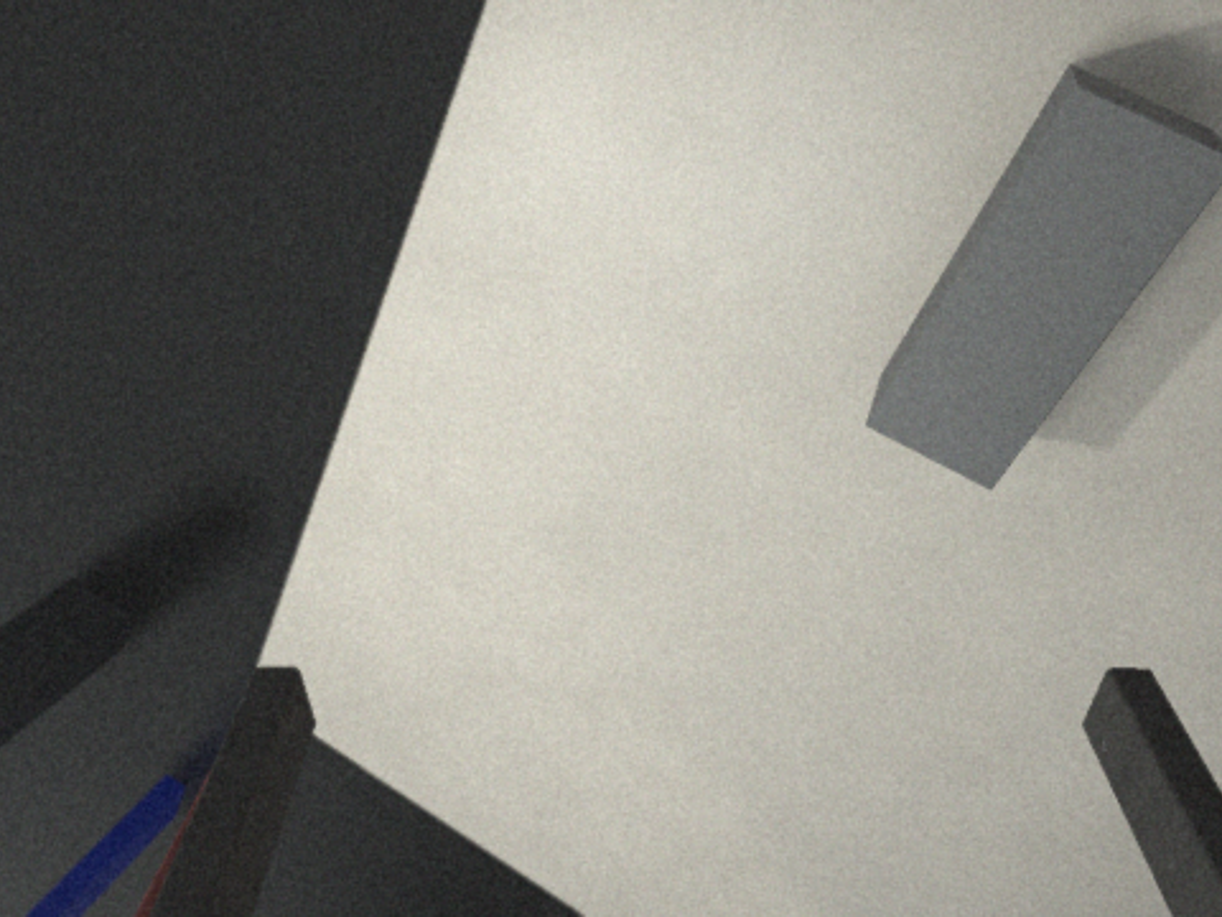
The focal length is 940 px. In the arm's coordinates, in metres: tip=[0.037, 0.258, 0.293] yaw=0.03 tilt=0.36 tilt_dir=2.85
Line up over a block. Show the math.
Block: pixel (1047, 273)
Going straight down, the gripper lands at: (904, 205)
Gap right in the picture ≈ 0.052 m
Gap up in the picture ≈ -0.005 m
Picture right, in the arm's axes = (cos(yaw), sin(yaw)) = (cos(0.03), sin(0.03)) = (1.000, 0.030)
Picture up, in the arm's axes = (-sin(yaw), cos(yaw)) = (-0.030, 1.000)
Move = gap right · picture right + gap up · picture up = 0.052 · (1.000, 0.030) + (-0.005) · (-0.030, 1.000) = (0.052, -0.003) m
Target = tip + move = (0.037, 0.258) + (0.052, -0.003) = (0.089, 0.255) m
Length of the move = √(0.052² + (-0.003)²) = 0.052 m
Already lined up (within 0.02 m)? 0.052 ≥ 0.02, so no
